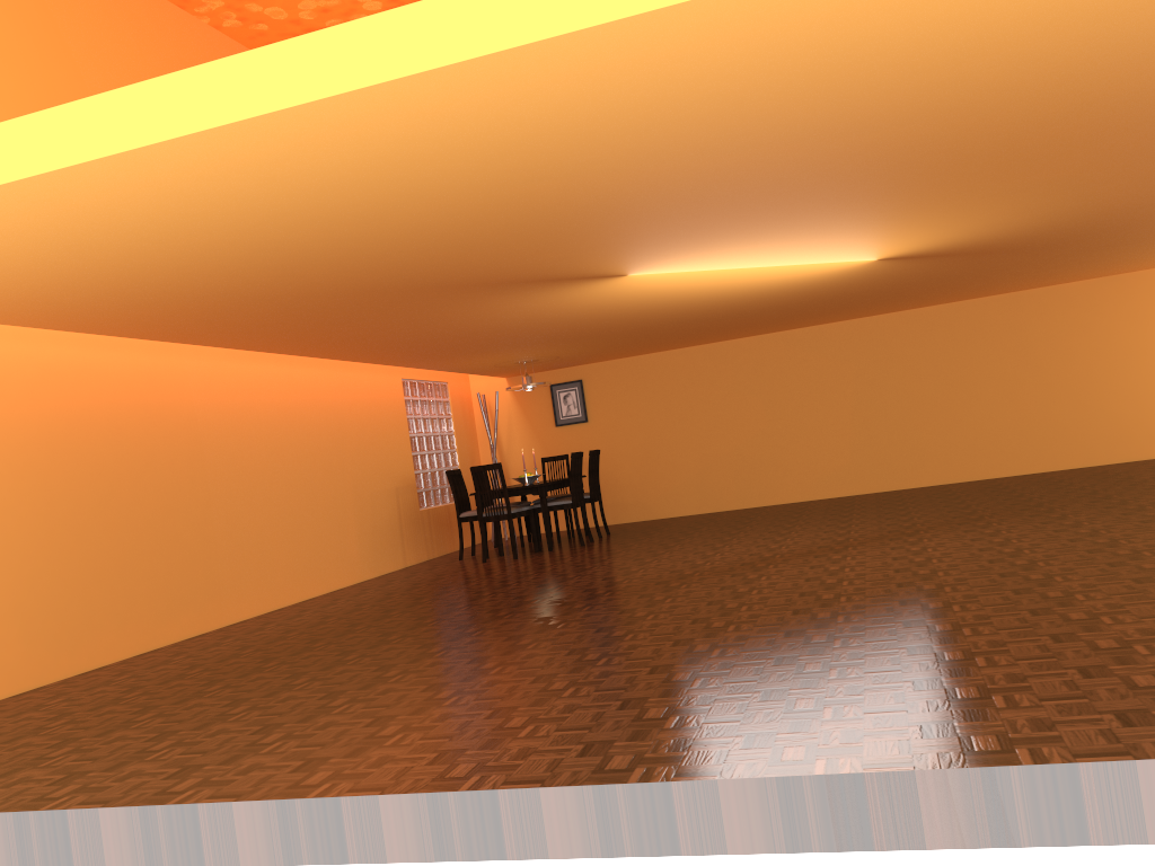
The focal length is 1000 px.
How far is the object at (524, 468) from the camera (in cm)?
877.4
